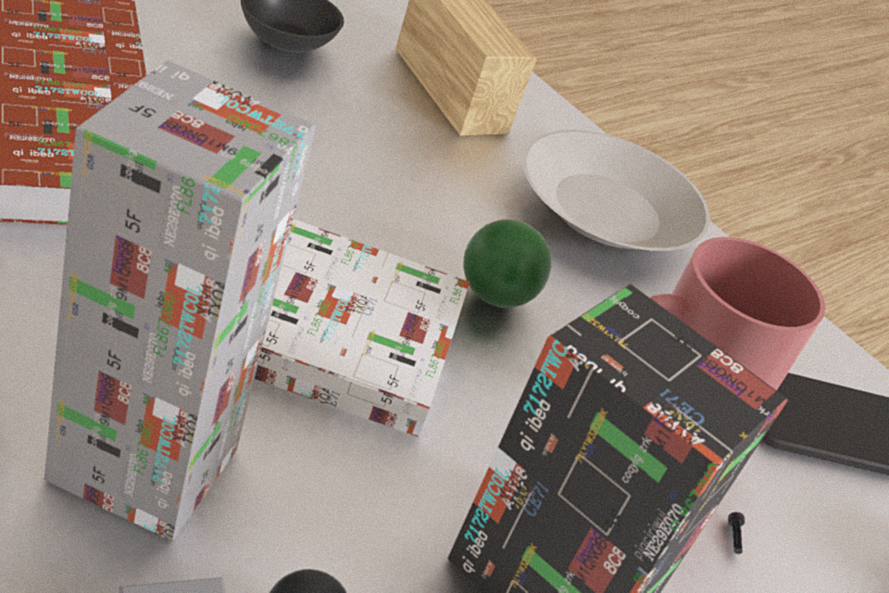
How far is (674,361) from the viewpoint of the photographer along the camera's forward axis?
0.500m

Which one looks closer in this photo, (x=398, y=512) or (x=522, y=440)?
(x=522, y=440)

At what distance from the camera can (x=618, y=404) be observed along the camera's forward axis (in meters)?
0.478

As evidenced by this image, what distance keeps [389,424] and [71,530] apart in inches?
7.14

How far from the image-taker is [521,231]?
724mm

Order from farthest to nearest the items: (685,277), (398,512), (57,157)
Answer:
(57,157) > (685,277) > (398,512)

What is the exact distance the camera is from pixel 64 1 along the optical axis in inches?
32.90

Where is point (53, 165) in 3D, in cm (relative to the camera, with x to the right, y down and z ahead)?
(-23.4, -7.8, 69.2)

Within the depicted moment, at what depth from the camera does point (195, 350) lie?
474 millimetres

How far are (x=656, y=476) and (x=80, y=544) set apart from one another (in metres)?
0.265

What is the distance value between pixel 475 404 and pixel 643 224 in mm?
260

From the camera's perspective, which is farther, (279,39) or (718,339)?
(279,39)

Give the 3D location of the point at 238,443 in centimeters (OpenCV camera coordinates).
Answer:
(-10.6, 7.6, 59.7)

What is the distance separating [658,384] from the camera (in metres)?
0.485

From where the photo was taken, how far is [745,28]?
10.456 ft

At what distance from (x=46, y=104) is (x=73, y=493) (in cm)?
29.3

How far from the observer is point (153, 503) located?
53.8 cm
